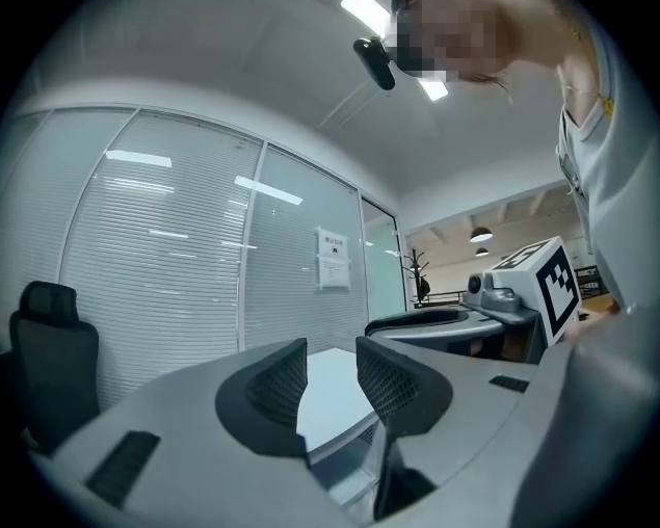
**The surface at (345, 345) and the surface at (391, 164): how much farther off is the second one?**
about 1.27 m

**Guess how far the point at (331, 403) is from the lens.**
about 0.19 m

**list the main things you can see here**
A gripper with black textured fingers, a white table, a black mesh chair, a glass partition with blinds, a paper notice, a coat stand, ceiling lights, a person and a second device with a black and white marker cube.

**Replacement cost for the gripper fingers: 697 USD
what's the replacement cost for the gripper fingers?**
697 USD

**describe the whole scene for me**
This is a wide fisheye view inside an office, with the gripper's two dark fingers in the foreground over a white surface. A glass partition with blinds runs behind it, and an office chair sits off to one side. A person with a blurred face leans in from the right, near a device carrying a patterned marker cube.

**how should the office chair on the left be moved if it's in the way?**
Push it slowly by the backrest and keep it clear of the glass wall.

